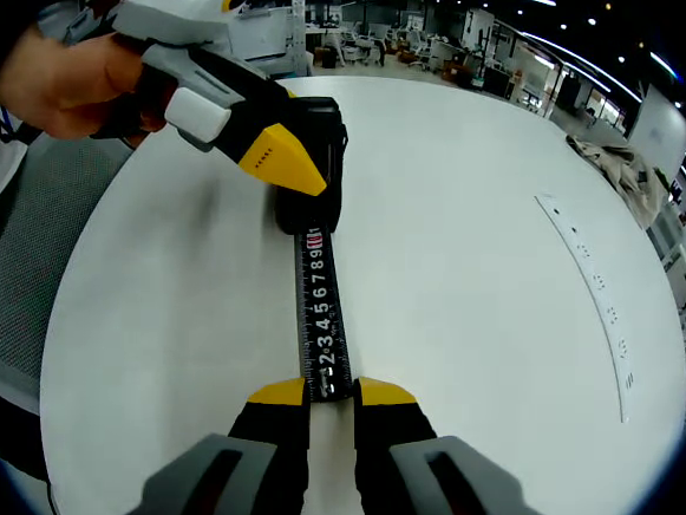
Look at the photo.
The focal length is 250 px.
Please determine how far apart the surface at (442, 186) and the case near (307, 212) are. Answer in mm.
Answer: 147 millimeters
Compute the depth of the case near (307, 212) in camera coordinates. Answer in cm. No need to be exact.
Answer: 17 centimeters
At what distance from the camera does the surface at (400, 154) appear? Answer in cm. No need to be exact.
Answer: 26 centimeters
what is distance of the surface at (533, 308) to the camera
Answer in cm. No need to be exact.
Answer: 16 centimeters
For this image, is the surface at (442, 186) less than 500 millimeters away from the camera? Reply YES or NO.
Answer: YES
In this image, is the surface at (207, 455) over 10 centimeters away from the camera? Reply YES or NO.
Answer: NO
